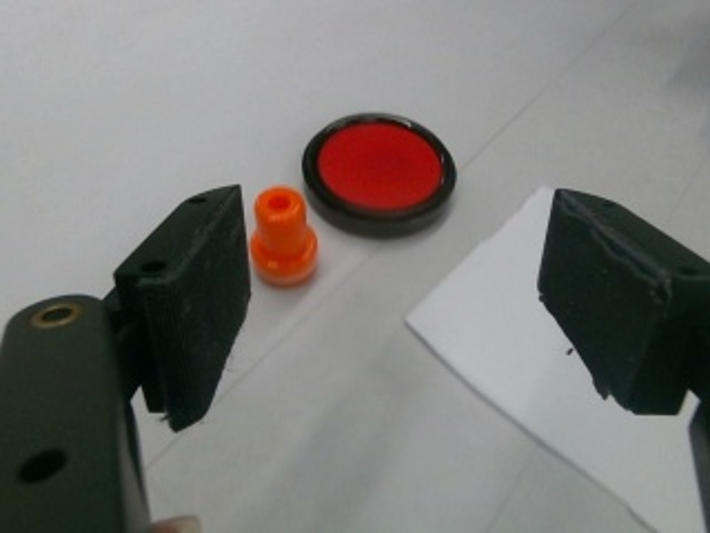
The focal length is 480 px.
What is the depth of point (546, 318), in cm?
19.0
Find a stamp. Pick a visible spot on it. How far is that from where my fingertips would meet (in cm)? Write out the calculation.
Where the fingertips would meet: at (385, 245), depth ~ 10.8 cm
Stamp: at (282, 236), depth ~ 17.0 cm
Forward = object depth - fingertip depth = 17.0 - 10.8 = 6.2 cm
Right of the fingertips ~ -3.3 cm
Down from the fingertips ~ -0.6 cm
Distance = sqrt(forward**2 + right**2 + down**2) = sqrt(6.2**2 + (-3.3)**2 + (-0.6)**2) = 7.0 cm
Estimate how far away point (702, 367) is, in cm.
7.7
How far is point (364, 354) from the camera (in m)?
0.174
